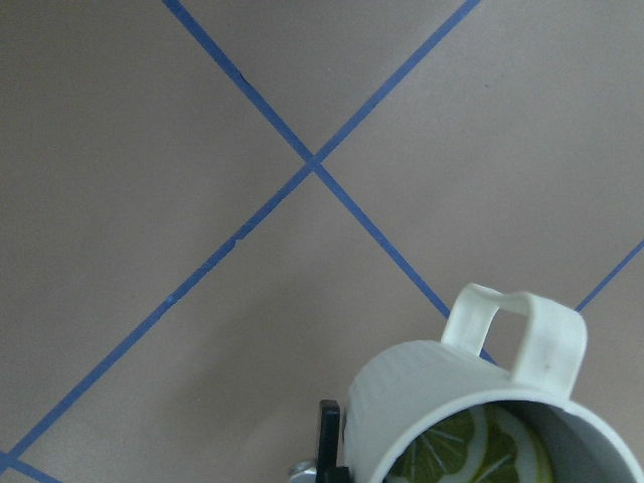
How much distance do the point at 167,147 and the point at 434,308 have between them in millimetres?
336

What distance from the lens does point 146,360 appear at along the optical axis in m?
0.450

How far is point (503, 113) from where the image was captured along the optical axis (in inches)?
19.44

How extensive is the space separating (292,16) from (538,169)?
319 millimetres

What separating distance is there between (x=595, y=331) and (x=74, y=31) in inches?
27.00

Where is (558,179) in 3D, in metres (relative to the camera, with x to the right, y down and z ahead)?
(0.275, -0.074, 0.541)

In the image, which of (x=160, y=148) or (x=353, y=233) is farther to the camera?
(x=353, y=233)

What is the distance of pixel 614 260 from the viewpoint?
1.988 ft

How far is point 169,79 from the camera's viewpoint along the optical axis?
0.388 m

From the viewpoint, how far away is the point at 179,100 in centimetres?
39.5

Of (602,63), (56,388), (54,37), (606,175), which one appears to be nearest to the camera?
(54,37)

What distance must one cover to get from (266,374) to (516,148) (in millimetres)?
366

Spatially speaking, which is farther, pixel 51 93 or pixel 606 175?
pixel 606 175

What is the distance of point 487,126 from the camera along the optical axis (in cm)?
49.3

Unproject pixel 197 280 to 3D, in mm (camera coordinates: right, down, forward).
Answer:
(-118, 35, 444)

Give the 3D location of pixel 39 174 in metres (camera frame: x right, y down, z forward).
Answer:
(-0.229, -0.056, 0.378)

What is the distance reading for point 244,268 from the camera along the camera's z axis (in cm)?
45.5

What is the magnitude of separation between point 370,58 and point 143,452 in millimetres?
450

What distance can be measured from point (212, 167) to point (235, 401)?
0.812 feet

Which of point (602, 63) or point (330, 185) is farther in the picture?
point (602, 63)

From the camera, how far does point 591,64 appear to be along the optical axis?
510 mm

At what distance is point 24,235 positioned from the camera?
38.7 cm

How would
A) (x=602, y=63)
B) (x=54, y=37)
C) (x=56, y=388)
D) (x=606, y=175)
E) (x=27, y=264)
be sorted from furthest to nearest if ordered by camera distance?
(x=606, y=175) → (x=602, y=63) → (x=56, y=388) → (x=27, y=264) → (x=54, y=37)
